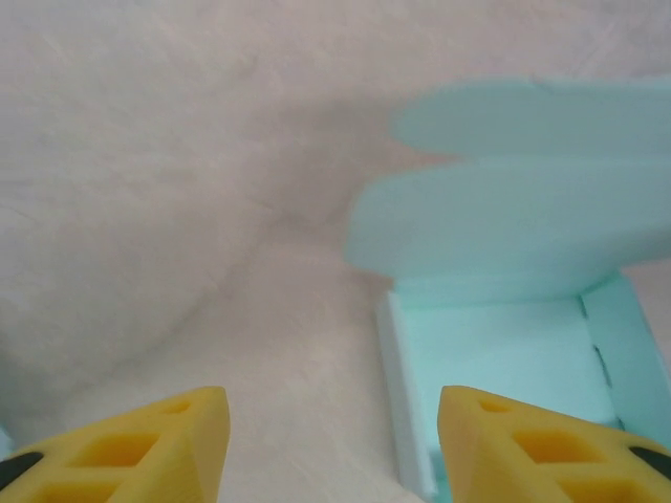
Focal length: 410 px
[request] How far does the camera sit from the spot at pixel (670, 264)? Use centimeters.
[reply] 30.8
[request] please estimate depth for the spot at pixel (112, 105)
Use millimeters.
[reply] 299
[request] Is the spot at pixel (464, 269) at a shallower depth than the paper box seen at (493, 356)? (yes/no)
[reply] yes
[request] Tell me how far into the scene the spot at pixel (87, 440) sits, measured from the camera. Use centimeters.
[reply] 6.7
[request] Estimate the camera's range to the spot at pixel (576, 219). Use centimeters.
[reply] 18.4
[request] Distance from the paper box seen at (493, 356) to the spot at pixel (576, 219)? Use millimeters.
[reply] 112
